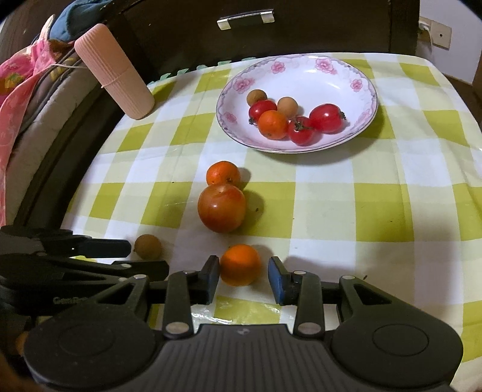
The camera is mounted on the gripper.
If a fog effect that thickens with distance were added to this image, which of the small orange at (240, 263) or the metal handle would stay more clearly visible?
the small orange

Treated as a south-up map, would the metal handle lie to the south of the small orange at (240, 263)?
yes

